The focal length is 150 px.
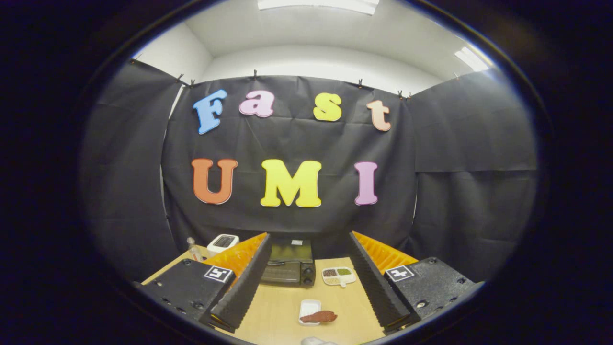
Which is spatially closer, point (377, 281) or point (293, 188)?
point (377, 281)

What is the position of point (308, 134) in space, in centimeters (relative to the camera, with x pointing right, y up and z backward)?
(-1.6, 27.2, -89.6)

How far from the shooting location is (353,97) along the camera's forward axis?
953 mm

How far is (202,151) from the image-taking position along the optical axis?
768mm

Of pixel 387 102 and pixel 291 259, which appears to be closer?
pixel 291 259

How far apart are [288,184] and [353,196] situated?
15.59 inches

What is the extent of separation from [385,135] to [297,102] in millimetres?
649

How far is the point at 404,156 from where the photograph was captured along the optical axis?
0.974 metres

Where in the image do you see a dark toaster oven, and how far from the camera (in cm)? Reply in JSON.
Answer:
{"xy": [289, 264], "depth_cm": 48.8}

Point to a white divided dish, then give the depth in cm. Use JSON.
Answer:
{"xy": [339, 275], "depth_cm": 59.1}

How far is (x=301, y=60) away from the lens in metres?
0.918

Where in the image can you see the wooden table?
[280, 311]

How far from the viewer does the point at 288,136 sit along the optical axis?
87.9 centimetres

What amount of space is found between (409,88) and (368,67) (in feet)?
1.541

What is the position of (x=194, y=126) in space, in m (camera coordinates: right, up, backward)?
(-0.768, 0.367, -0.749)

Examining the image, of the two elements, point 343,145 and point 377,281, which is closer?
point 377,281

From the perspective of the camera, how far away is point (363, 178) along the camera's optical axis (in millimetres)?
921

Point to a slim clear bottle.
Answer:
(192, 247)

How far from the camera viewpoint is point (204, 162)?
0.771 metres

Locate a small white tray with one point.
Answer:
(309, 309)

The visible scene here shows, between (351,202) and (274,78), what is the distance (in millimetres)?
1079

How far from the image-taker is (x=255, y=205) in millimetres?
826
